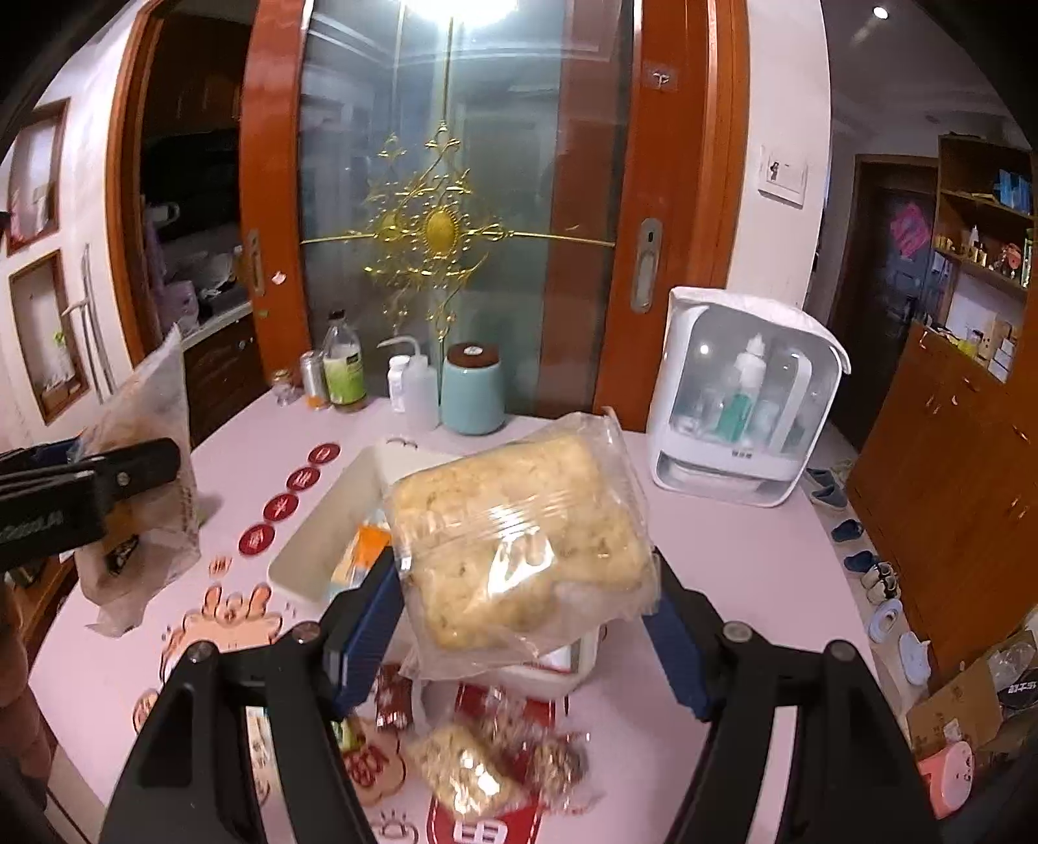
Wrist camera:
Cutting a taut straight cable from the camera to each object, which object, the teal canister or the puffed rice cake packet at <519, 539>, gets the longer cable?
the teal canister
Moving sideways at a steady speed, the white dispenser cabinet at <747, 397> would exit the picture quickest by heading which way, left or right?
right
